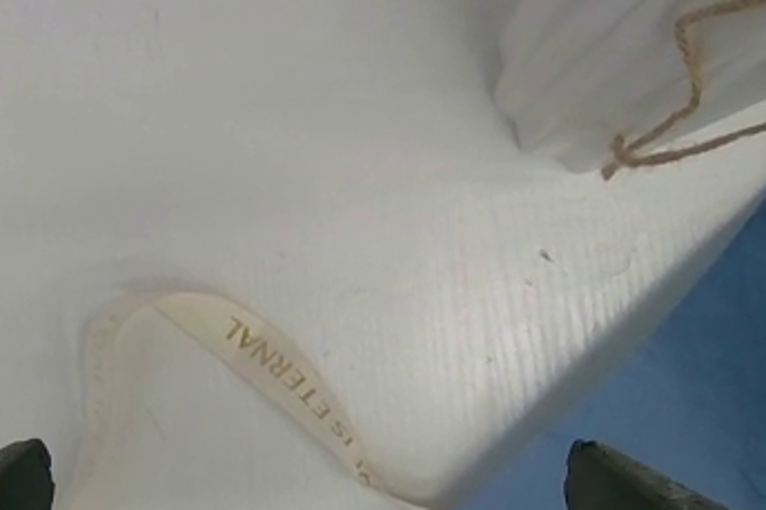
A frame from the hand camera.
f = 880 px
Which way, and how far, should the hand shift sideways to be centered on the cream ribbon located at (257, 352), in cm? left by 2.3 centimeters
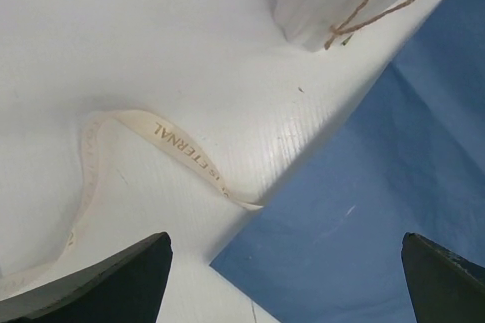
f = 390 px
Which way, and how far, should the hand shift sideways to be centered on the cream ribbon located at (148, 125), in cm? left by 12.3 centimeters
